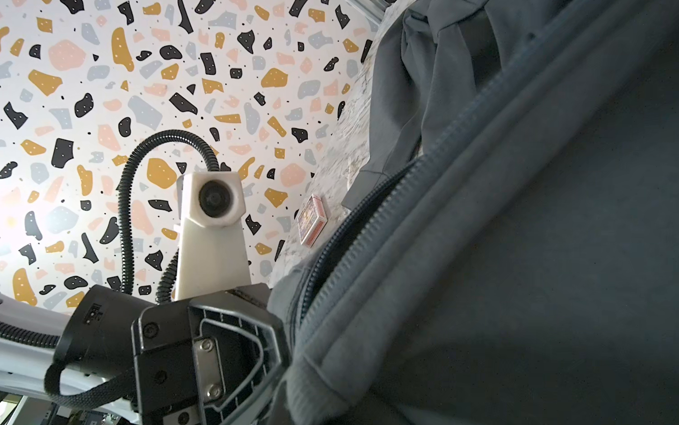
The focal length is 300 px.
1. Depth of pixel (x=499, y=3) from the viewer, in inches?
11.0
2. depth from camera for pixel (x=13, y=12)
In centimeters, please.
50.7
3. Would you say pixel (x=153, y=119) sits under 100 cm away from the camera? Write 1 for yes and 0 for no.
1
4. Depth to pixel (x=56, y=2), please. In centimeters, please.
53.0
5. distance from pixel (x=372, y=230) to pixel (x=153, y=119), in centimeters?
69.7
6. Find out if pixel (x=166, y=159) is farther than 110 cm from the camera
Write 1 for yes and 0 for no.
0
